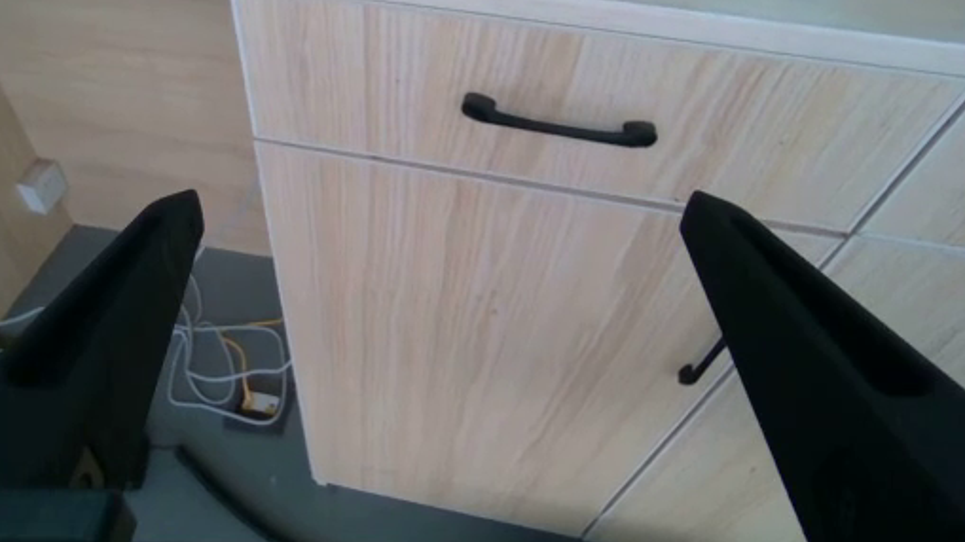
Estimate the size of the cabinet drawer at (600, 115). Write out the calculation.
True size ≈ 41.6 cm
Edge pixels: (244, 68), (910, 156)
Apparent size = √((910 − 244)² + (156 − 68)²) = 672 px
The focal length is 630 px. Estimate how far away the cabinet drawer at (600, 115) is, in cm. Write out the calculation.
Depth = focal length × true size / apparent size = 630 × 41.6 / 672 = 39.0 cm
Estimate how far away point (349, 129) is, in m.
0.443
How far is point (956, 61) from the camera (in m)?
0.327
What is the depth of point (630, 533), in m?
0.892
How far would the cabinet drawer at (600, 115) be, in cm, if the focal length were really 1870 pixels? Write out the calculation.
Depth = focal length × true size / apparent size = 1870 × 41.6 / 672 = 115.8 cm
